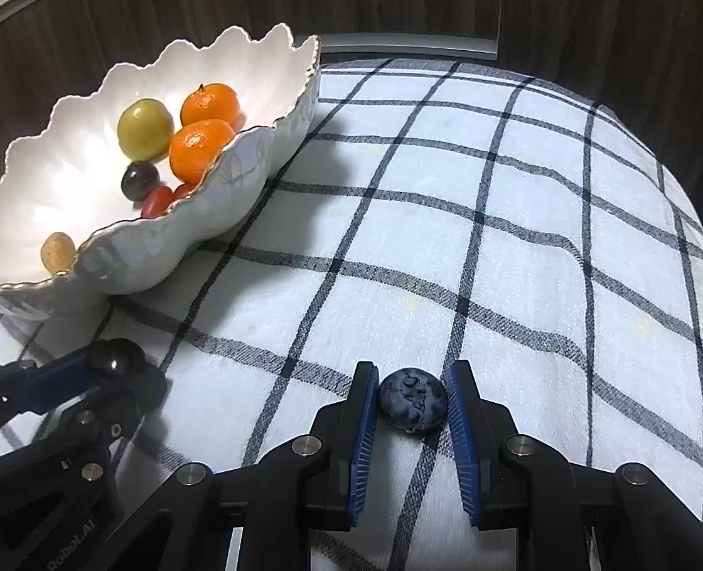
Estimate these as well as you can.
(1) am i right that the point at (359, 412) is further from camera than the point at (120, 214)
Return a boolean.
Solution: false
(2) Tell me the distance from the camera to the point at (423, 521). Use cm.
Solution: It's about 10.3 centimetres away.
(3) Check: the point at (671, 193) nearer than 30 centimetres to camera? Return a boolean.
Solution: true
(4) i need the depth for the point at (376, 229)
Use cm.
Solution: Looks like 18.7 centimetres.
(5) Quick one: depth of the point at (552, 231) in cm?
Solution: About 16.4 centimetres.
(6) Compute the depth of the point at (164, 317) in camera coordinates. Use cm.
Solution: It's 17.6 centimetres away.
